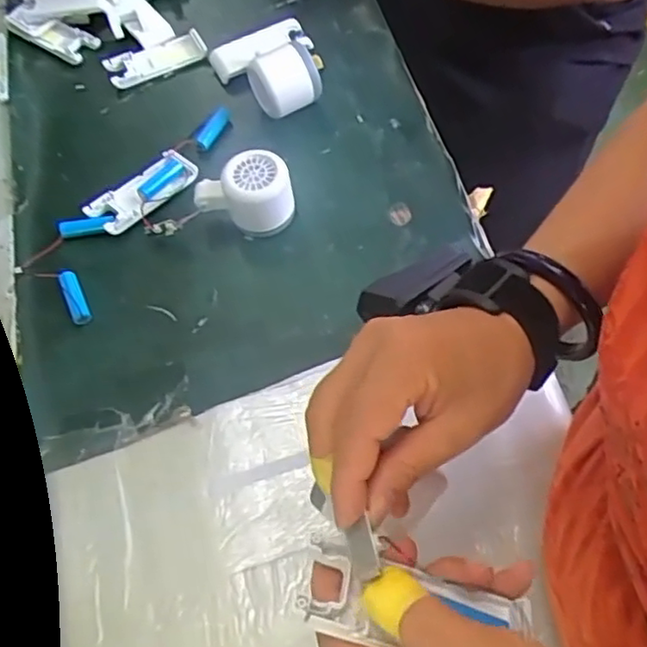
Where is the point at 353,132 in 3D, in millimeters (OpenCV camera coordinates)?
(30, -186, 633)

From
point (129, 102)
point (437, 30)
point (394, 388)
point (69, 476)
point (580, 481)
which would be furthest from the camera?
point (437, 30)

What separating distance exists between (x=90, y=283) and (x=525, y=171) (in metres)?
0.626

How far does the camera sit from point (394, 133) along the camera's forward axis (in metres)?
0.627

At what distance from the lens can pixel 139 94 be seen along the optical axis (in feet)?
2.279

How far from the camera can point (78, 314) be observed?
21.43 inches

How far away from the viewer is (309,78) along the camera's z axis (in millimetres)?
626

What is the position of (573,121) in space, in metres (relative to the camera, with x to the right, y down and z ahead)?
(0.357, -0.289, 0.921)

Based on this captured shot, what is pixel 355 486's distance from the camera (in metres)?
0.269

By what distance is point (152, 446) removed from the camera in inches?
19.05

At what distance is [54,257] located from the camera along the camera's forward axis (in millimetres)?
584

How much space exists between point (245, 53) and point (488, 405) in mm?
523

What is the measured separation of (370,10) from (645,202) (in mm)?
508

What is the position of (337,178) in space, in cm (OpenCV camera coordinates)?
(1.3, -13.6, 61.1)

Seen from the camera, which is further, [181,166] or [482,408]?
[181,166]

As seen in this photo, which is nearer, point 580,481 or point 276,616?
point 580,481

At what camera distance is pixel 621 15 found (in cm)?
89.1

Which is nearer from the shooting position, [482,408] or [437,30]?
[482,408]

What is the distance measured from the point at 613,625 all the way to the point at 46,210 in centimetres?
55.9

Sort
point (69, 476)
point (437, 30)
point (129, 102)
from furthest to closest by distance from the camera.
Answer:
1. point (437, 30)
2. point (129, 102)
3. point (69, 476)

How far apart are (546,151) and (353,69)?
14.79 inches

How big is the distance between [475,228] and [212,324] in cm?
24.3

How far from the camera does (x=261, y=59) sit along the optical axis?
0.619 meters
